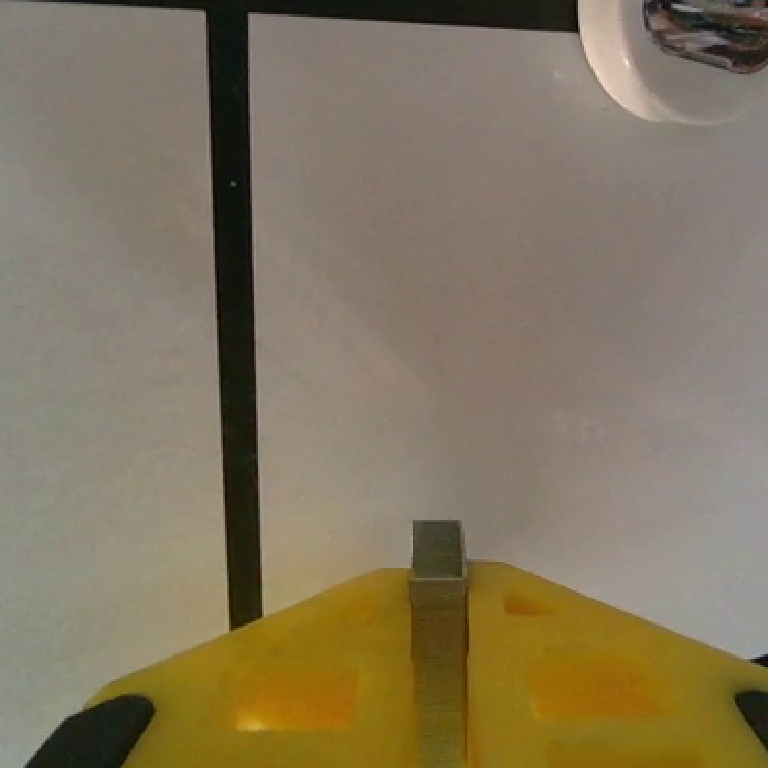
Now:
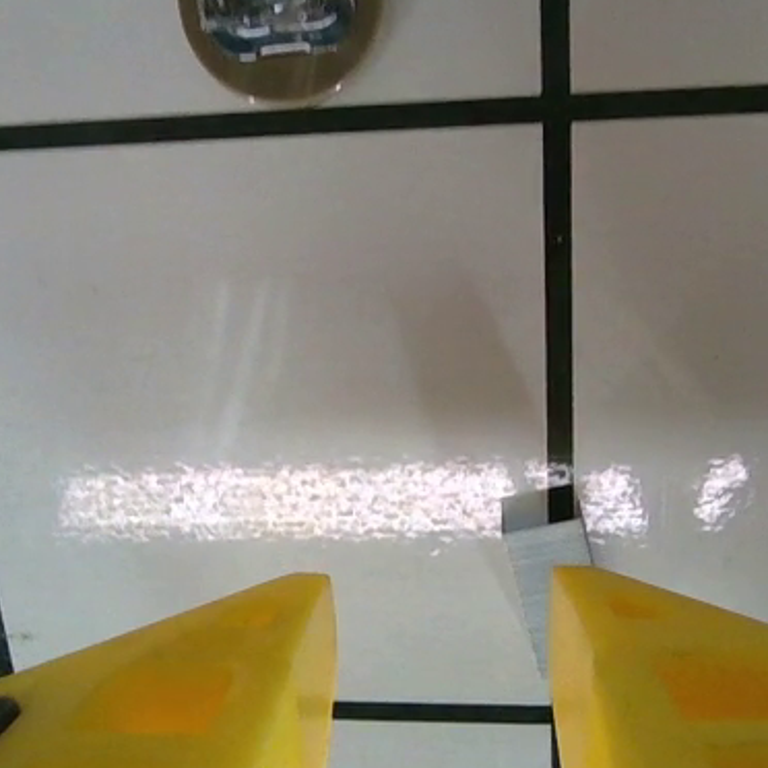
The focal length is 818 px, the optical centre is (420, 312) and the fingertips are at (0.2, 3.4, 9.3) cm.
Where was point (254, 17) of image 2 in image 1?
out of view
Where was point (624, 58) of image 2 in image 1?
out of view
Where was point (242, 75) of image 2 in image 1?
out of view
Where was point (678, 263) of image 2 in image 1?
[389, 222]
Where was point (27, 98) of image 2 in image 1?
out of view
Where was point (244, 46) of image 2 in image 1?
out of view
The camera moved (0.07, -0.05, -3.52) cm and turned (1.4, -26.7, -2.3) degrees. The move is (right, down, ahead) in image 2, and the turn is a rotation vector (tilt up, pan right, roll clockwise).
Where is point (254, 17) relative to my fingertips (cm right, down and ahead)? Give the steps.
Match in image 1: out of view, so can't triangulate
Depth by eye: about 10.3 cm
Right of the camera = (x - centre x) * depth / focal length = (254 - 420) * 10.3 / 818 = -2.1 cm
Down from the camera = (y - centre y) * depth / focal length = (17 - 312) * 10.3 / 818 = -3.7 cm
Offset = (right, down, depth) - fingertips = (-2.1, -3.7, 10.3) - (0.2, 3.4, 9.3) = (-2.3, -7.1, 1.0) cm
Would the fingertips close on that exact spot? no
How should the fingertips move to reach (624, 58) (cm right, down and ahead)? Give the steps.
Match in image 1: out of view, so can't triangulate
Depth by eye: about 11.1 cm
Right of the camera = (x - centre x) * depth / focal length = (624 - 420) * 11.1 / 818 = 2.8 cm
Down from the camera = (y - centre y) * depth / focal length = (58 - 312) * 11.1 / 818 = -3.4 cm
Offset = (right, down, depth) - fingertips = (2.8, -3.4, 11.1) - (0.2, 3.4, 9.3) = (2.6, -6.8, 1.8) cm
Would the fingertips close on that exact spot? no
